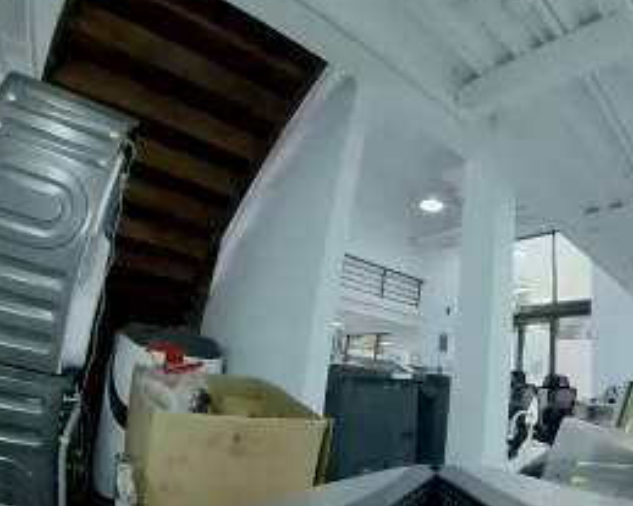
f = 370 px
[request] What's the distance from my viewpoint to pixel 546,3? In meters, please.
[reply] 1.31m
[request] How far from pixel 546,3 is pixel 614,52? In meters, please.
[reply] 0.39m
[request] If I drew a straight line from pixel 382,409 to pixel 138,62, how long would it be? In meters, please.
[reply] 2.05m
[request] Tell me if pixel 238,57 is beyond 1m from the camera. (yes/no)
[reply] yes
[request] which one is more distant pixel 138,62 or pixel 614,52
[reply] pixel 138,62
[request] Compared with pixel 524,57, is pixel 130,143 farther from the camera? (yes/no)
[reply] no
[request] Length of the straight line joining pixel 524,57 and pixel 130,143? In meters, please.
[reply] 1.80m
